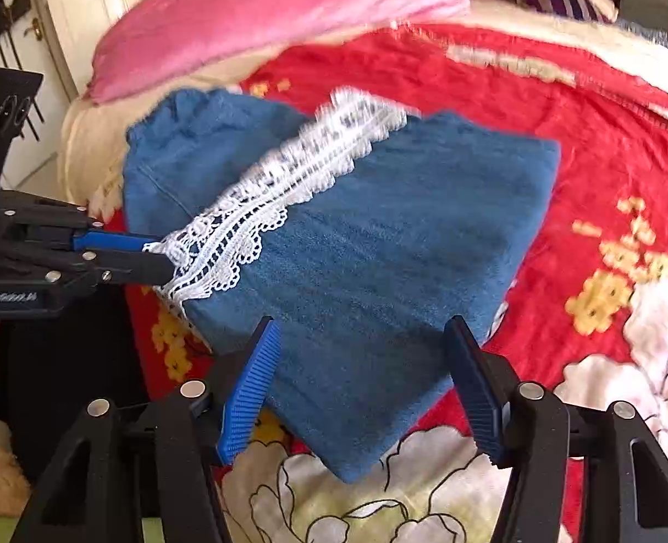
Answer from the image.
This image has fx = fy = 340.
Give me the range from the camera to pixel [384, 103].
Answer: 22.1 centimeters
Distance of pixel [402, 128] from the lens?
Answer: 20.8 centimeters
Pixel [106, 203] further away than pixel [181, 400]?
Answer: yes
Tell me if pixel [170, 378] is beyond 10 centimeters from the camera.
Answer: yes
